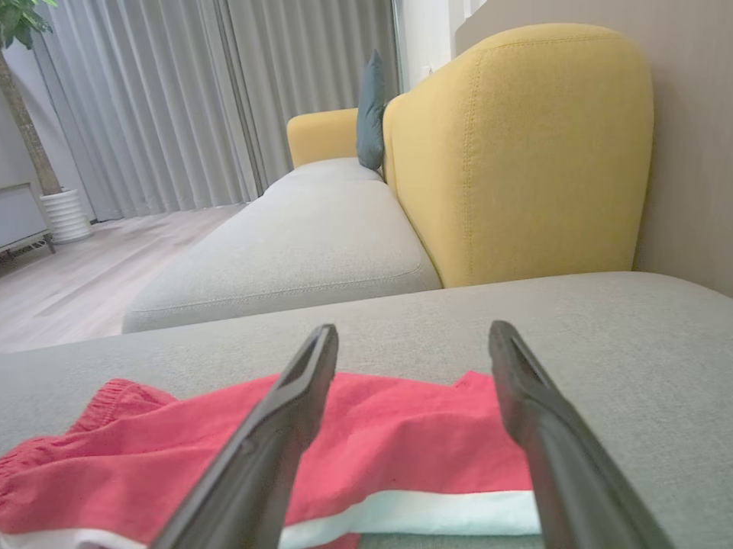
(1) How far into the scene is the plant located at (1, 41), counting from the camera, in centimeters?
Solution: 271.3 centimeters
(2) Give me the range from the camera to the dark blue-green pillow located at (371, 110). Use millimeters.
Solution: 1766 millimeters
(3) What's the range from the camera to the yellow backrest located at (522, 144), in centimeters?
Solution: 50.6 centimeters
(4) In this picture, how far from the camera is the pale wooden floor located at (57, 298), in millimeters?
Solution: 1845 millimeters
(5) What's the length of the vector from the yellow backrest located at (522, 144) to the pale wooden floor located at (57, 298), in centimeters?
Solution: 212.7 centimeters
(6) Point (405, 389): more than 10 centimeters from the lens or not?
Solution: Yes
